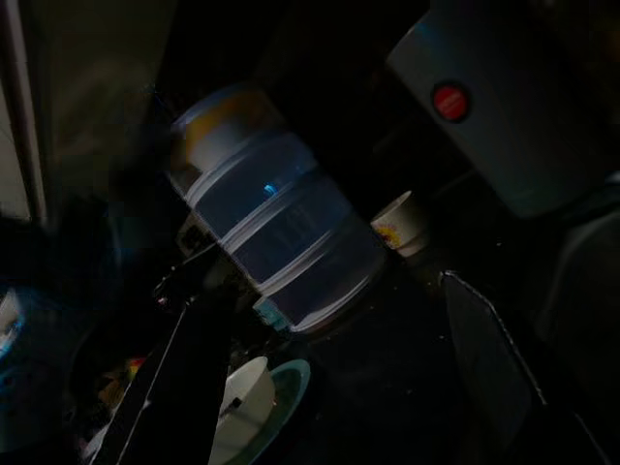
Measured from the camera, pixel (338, 197) is 27.0 inches away.
The camera's distance to pixel (306, 337) comes out to 25.7 inches.
From the camera's viewpoint, the closer of pixel (168, 278) and pixel (407, 71) is pixel (407, 71).
From the camera, pixel (304, 238) is more distant than pixel (386, 397) by 11.4 inches.
